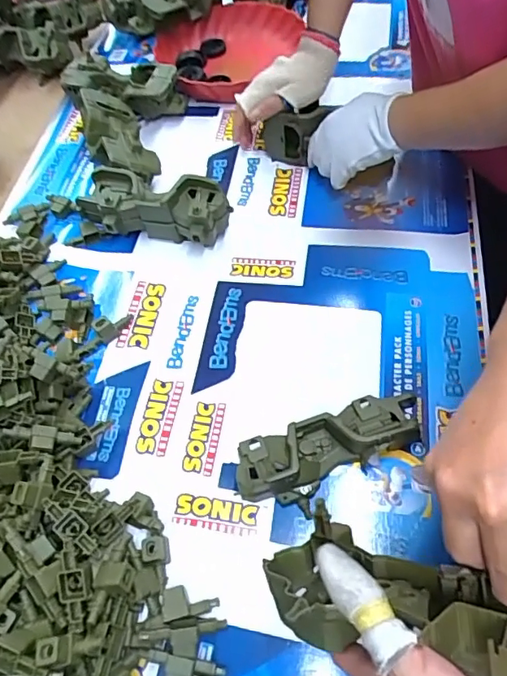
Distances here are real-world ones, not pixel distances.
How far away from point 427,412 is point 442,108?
30.4cm

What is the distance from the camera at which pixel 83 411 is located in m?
0.53

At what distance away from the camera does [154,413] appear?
0.53 m

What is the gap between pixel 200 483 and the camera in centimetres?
48.5

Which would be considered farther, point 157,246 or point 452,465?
point 157,246

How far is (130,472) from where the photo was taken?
1.616 feet

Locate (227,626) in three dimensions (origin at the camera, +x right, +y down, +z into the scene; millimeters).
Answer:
(-21, 232, 417)

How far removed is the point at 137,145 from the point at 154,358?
281mm

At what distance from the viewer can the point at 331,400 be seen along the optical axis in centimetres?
53.6

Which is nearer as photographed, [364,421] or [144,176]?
[364,421]

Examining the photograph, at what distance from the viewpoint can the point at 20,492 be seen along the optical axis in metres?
0.43

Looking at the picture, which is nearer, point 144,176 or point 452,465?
point 452,465

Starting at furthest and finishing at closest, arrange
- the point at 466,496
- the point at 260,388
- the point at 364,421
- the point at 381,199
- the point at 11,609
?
the point at 381,199 > the point at 260,388 > the point at 364,421 > the point at 11,609 > the point at 466,496

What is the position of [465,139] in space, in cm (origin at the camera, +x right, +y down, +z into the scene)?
(20.9, -19.6, 51.1)

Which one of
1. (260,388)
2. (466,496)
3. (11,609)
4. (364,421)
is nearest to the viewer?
(466,496)

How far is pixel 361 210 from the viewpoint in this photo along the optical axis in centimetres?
67.0

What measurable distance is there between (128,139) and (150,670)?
57.4 centimetres

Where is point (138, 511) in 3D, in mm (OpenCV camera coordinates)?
(-101, 152, 455)

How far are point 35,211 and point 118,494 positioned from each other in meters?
0.39

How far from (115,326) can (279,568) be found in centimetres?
33.3

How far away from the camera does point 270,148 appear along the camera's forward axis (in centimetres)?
72.6

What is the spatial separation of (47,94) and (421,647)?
884 millimetres

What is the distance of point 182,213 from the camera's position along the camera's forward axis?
60.1cm
